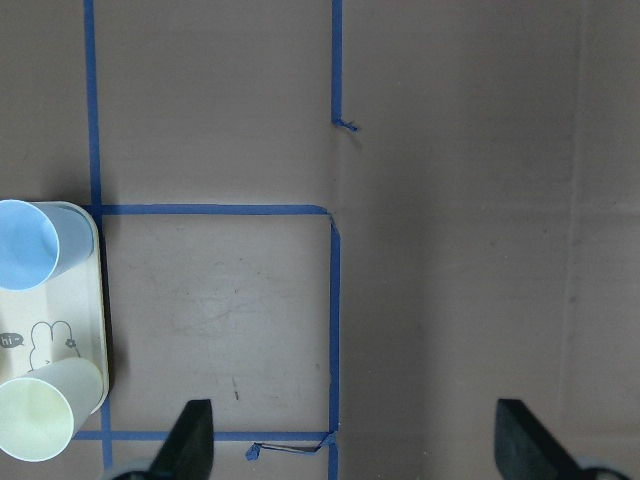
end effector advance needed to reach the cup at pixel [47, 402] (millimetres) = 297
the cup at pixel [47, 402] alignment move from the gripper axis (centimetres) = 30 to the left; 14 down
